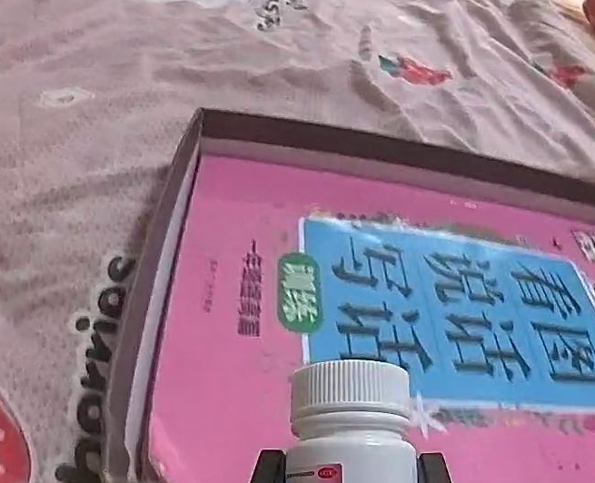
Question: depth of the surface at (x=501, y=119)
Answer in mm.
Answer: 474 mm.

Question: Is the surface at (x=154, y=80) more distant from the camera than 600 mm?
Answer: Nope.

Question: Estimate depth: the surface at (x=441, y=418). Answer in mm.
Answer: 209 mm.

